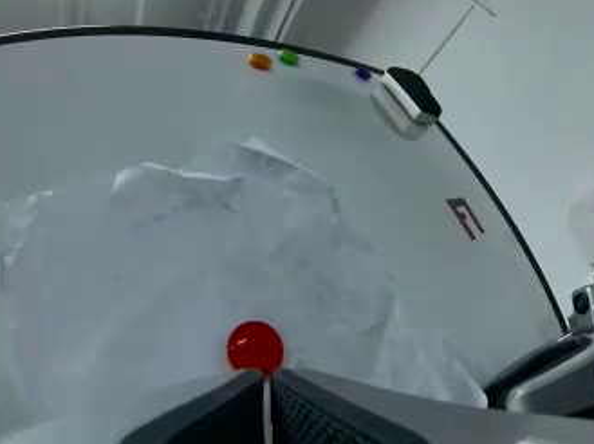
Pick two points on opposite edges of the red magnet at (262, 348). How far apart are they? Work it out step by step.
Actual size ≈ 3.1 cm
Edges: (227, 340), (283, 354)
Apparent size = √((283 - 227)² + (354 - 340)²) = 58 px
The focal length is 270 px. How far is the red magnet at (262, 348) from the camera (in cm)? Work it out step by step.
Distance from the camera = focal length × actual size / apparent size = 270 × 3.1 / 58 = 14.4 cm
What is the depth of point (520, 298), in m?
0.261
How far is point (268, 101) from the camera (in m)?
0.270
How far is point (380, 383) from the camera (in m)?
0.148
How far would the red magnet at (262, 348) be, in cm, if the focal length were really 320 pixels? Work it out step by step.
Distance from the camera = focal length × actual size / apparent size = 320 × 3.1 / 58 = 17.1 cm
